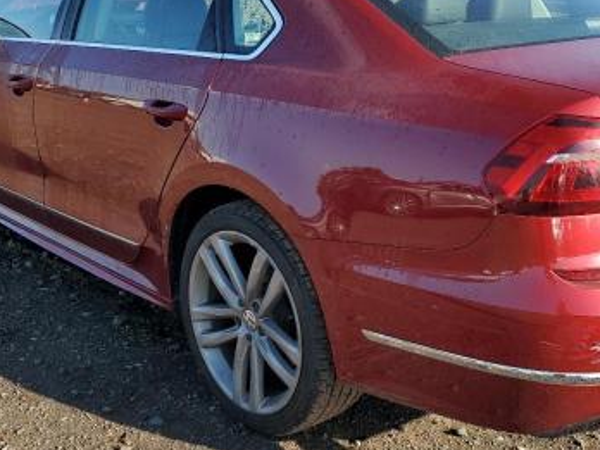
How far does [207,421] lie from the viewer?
3.40 m

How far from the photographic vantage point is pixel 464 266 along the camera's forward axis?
2419mm

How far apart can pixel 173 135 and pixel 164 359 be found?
3.33 ft

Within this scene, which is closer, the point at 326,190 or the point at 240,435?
the point at 326,190

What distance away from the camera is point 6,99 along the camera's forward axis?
444cm

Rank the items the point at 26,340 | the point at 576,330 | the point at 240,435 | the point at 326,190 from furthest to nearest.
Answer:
the point at 26,340 → the point at 240,435 → the point at 326,190 → the point at 576,330

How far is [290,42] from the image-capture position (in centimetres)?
297

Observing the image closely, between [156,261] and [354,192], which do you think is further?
[156,261]

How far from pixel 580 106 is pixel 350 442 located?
1478 mm

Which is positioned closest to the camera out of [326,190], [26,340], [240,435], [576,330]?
[576,330]

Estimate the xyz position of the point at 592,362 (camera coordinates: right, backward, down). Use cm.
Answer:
(71, -232, 34)

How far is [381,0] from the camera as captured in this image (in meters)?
2.88

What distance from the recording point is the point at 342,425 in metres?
3.35

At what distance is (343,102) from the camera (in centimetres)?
272

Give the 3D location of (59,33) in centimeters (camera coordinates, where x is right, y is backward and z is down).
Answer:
(-99, -411, -79)

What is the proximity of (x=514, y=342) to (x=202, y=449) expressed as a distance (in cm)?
130

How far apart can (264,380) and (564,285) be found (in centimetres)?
127

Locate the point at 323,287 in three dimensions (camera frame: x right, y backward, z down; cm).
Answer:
(7, -281, 18)

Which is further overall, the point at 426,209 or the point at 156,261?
the point at 156,261

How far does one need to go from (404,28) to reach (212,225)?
92 centimetres

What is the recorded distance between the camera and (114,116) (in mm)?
3634

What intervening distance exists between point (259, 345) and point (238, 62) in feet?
3.01

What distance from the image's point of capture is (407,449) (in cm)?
318
